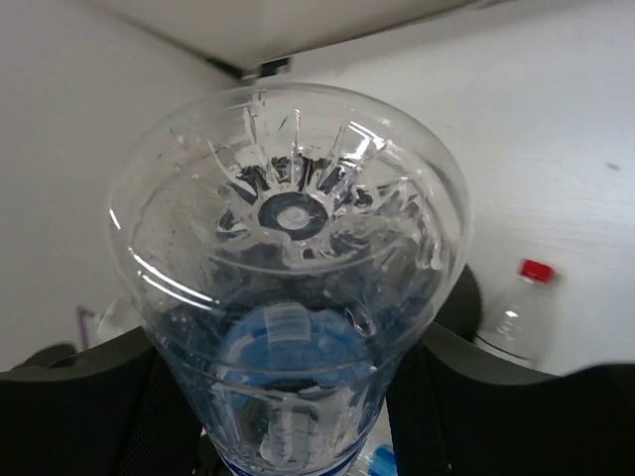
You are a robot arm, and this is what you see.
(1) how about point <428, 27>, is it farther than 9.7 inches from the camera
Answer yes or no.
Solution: Yes.
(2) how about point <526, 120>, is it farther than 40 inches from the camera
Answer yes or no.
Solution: No.
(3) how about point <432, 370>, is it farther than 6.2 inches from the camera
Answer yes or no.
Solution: No.
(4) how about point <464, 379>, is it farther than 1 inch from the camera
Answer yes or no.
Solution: Yes.
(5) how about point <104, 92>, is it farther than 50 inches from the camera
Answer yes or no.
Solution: No.
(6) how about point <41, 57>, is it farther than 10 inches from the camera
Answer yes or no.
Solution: Yes.
